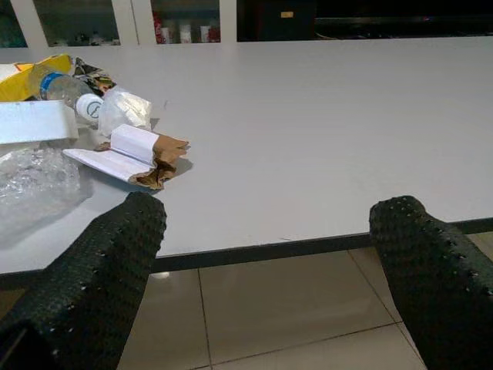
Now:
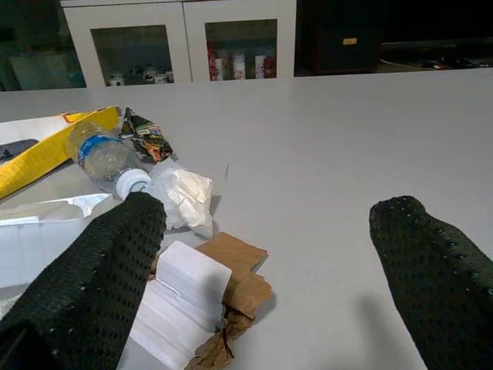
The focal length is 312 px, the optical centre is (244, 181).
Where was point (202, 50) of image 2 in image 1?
[148, 20]
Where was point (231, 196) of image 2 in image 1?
[167, 117]
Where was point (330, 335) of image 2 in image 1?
[223, 176]
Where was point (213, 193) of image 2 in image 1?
[152, 115]
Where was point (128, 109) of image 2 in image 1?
[78, 58]
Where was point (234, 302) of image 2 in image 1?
[162, 157]
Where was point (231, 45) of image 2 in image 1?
[176, 14]
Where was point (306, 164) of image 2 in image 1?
[227, 98]
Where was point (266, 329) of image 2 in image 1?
[184, 176]
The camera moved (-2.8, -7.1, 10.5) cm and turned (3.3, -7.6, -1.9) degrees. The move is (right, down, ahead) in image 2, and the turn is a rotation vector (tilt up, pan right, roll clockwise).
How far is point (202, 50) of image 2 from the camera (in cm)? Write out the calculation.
Match in image 1: (148, 20)
Lens distortion: small
With the camera's turn undone = (148, 20) rotated by (-3.3, 7.6, 1.9) degrees = (198, 44)
Shift in y = 44 - 50 = -6 px, too small to triangulate
Estimated depth ~ 104.5 cm
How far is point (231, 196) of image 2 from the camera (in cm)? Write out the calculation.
Match in image 1: (167, 117)
Lens distortion: small
With the camera's turn undone = (167, 117) rotated by (-3.3, 7.6, 1.9) degrees = (212, 135)
Shift in y = 135 - 196 = -61 px
Pixels from centre = 135 - 181 = -46 px
Depth = (focal length * move down - pixels from centre * move ahead) / shift = (312 * (-7.1) - (-46) * 10.5) / (-61) = (-2215.2 - (-483)) / (-61) = -1732.2 / (-61) = 28.4 cm
